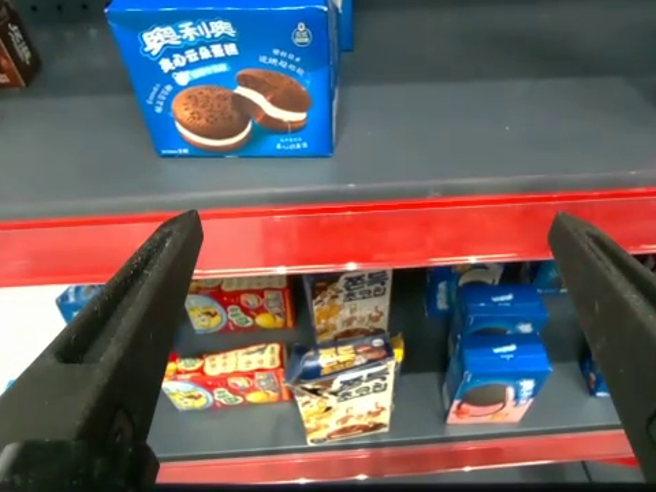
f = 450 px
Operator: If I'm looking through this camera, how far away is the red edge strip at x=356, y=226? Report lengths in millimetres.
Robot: around 252mm
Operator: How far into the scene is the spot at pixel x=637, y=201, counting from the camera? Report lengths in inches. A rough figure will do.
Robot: around 10in
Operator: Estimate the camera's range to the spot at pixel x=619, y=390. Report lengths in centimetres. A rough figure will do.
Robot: around 9cm
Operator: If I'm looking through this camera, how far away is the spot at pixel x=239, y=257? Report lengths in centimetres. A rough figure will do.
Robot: around 26cm
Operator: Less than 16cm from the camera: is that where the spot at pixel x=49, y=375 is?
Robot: yes
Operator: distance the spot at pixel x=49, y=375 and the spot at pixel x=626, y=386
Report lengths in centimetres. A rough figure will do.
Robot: around 11cm
